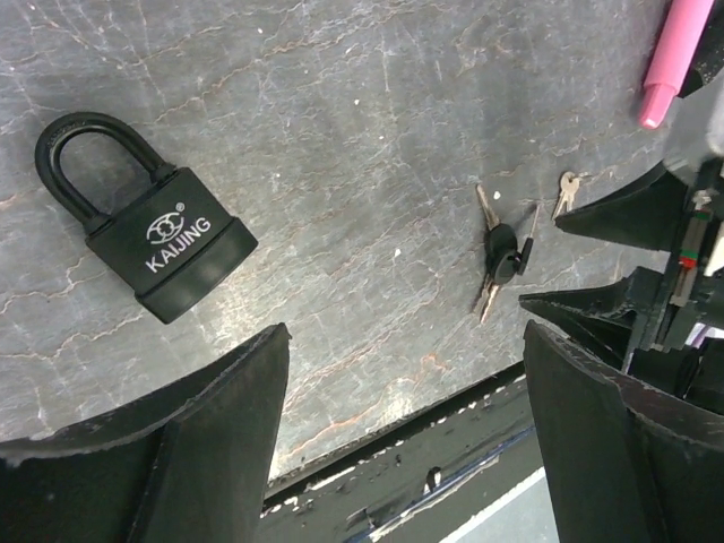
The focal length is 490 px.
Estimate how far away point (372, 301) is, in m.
0.318
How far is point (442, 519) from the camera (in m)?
0.404
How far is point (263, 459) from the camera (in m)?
0.120
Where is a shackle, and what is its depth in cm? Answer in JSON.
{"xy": [77, 123], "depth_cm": 19.3}
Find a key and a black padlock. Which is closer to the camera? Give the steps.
Key: at (570, 180), depth: about 42.1 cm
Black padlock: at (171, 243), depth: about 21.0 cm
Comparison: 21.0 < 42.1
Closer to the camera: black padlock
